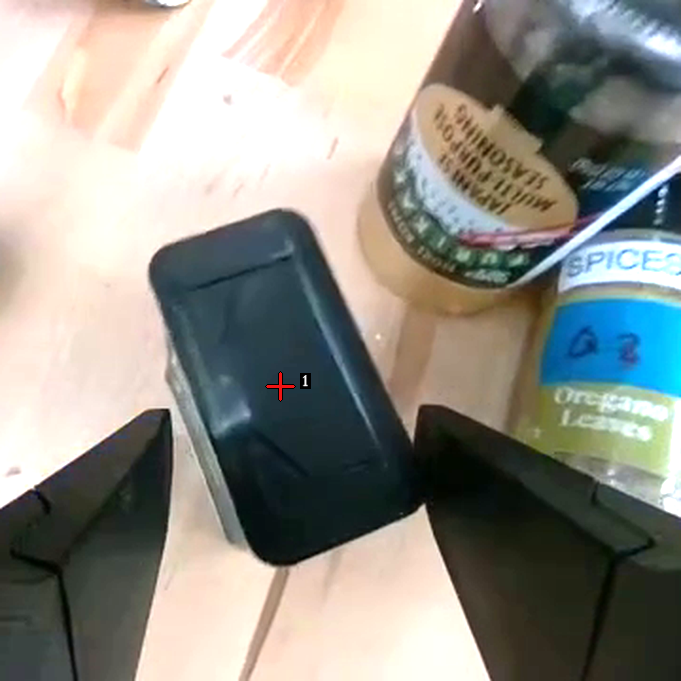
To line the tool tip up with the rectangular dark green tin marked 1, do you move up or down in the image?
up
